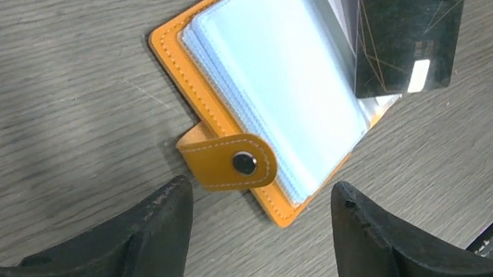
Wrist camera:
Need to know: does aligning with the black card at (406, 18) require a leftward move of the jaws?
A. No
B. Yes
A
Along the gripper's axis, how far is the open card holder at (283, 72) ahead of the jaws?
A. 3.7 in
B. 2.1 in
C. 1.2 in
B
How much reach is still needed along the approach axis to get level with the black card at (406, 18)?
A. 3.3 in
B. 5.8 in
A
